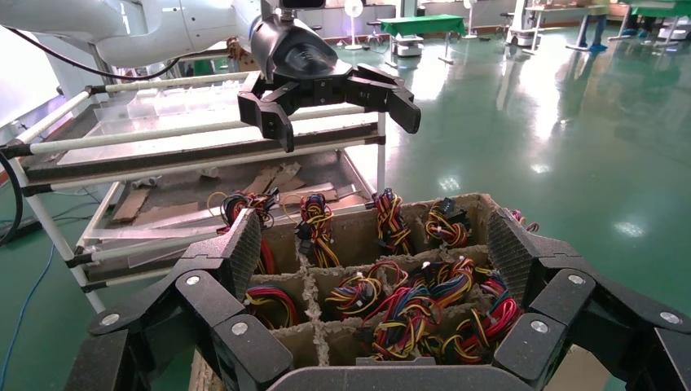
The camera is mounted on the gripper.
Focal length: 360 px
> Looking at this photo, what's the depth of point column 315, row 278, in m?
0.44 metres
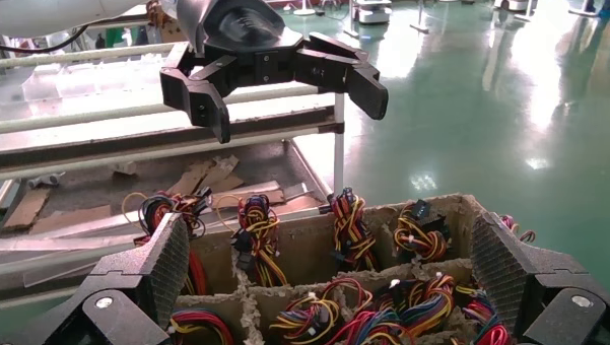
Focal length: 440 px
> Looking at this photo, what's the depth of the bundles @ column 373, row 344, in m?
0.35 metres
